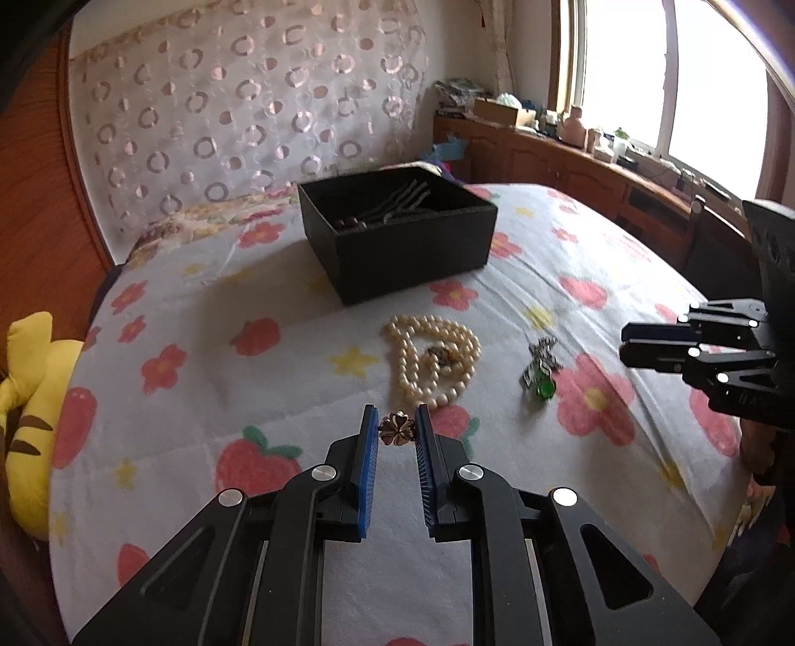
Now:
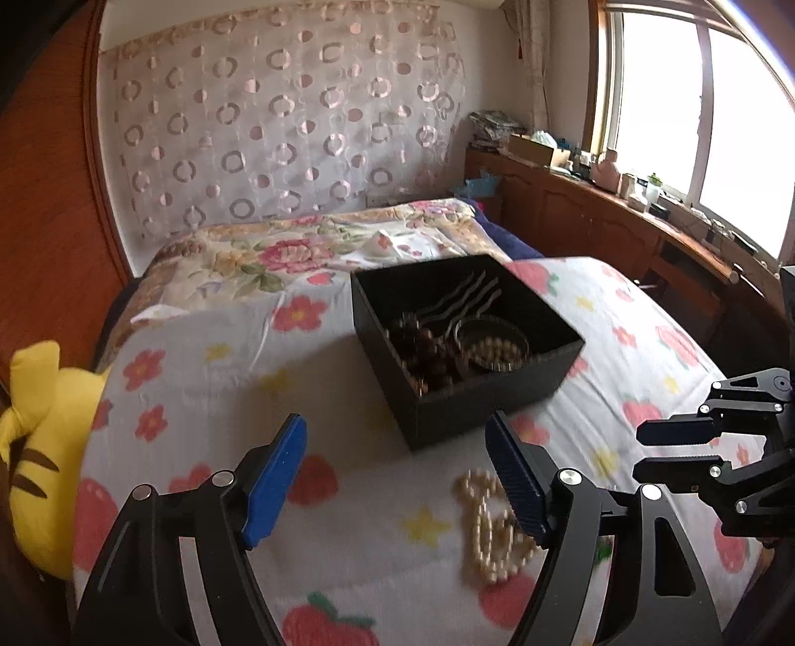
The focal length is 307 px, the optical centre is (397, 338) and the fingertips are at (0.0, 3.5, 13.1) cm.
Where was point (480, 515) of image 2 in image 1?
[406, 348]
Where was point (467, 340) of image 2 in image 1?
[393, 219]
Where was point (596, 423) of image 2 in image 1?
[528, 289]
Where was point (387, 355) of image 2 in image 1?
[322, 225]
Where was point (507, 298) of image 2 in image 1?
[435, 196]
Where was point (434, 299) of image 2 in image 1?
[373, 206]
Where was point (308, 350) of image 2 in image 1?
[267, 253]
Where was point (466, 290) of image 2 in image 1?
[400, 194]
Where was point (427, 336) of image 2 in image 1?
[361, 224]
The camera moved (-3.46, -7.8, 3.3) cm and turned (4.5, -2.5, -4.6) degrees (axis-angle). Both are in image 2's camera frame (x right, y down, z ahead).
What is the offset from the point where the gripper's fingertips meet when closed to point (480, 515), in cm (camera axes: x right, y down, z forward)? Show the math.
In image 1: (406, 348)
Lens distortion: too large to triangulate
Depth ≈ 14.6 cm
Right of the camera ≈ 4.7 cm
Down from the camera ≈ 9.9 cm
From the fingertips = (right, down, depth) − fingertips = (4.7, 9.9, 14.6) − (0.0, 3.5, 13.1) = (4.7, 6.4, 1.5) cm
Between the fingers? no
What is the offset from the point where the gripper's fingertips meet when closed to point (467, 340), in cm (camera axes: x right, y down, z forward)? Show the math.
In image 1: (393, 219)
Lens distortion: small
With the camera's turn undone = (393, 219) rotated by (-4.5, 2.5, 4.6) degrees = (415, 246)
Parallax in y = 246 − 340 = -94 px
Pixels from centre = 246 − 338 = -92 px
Depth = (focal length × move down − pixels from centre × move ahead) ÷ parallax = (307 × (-7.8) − (-92) × 3.3) ÷ (-94) = (-2394.6 − (-303.6)) ÷ (-94) = -2091 ÷ (-94) = 22.2 cm
Right of the camera = (x − centre x) × depth ÷ focal length = (467 − 397) × 22.2 ÷ 307 = 5.1 cm
Down from the camera = (y − centre y) × depth ÷ focal length = (340 − 338) × 22.2 ÷ 307 = 0.1 cm
From the fingertips = (right, down, depth) − fingertips = (5.1, 0.1, 22.2) − (0.0, 3.5, 13.1) = (5.1, -3.4, 9.1) cm
Between the fingers? no
